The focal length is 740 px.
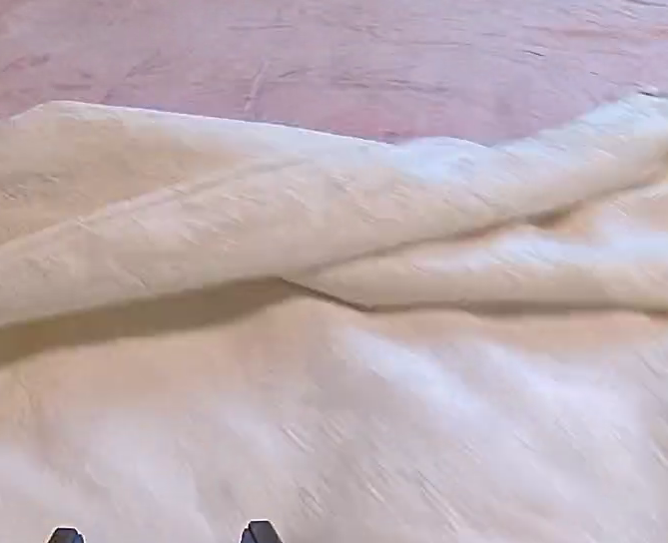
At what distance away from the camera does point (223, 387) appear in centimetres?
18.9

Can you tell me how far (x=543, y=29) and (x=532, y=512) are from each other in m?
0.388

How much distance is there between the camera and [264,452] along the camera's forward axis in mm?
174

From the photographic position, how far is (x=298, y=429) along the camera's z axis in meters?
0.180

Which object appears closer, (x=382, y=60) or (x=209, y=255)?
(x=209, y=255)

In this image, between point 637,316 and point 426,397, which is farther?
point 637,316

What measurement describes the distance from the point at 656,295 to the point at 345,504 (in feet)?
0.418

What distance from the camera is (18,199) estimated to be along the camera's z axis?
20.3 centimetres

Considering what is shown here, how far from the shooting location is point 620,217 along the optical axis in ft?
0.820

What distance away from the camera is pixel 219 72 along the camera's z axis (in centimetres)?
39.8

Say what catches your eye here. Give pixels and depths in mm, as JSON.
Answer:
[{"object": "pink bedspread", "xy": [272, 5], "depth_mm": 501}]

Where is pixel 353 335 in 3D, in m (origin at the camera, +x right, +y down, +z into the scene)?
(0.006, 0.017, 0.202)

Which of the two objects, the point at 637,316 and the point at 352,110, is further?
the point at 352,110

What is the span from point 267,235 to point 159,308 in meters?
0.039

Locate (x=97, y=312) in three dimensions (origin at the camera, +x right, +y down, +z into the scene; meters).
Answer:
(-0.068, 0.011, 0.206)

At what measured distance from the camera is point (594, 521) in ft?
0.544

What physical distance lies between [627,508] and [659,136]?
0.523 feet

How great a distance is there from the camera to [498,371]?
20.0 cm
